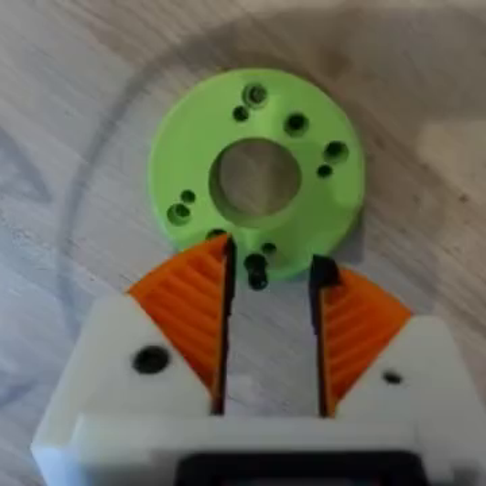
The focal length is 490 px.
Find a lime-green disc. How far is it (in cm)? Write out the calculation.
Pixel: (249, 103)
Edges: (157, 132), (360, 208)
Span in the image = √((360 − 157)² + (208 − 132)²) = 217 px
True span ≈ 9.0 cm
Depth = focal length × true span ÷ span in the image = 490 × 9.0 ÷ 217 = 20.3 cm
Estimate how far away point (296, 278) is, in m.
0.23
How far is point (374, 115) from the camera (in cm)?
20.6
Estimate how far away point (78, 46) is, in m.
0.20
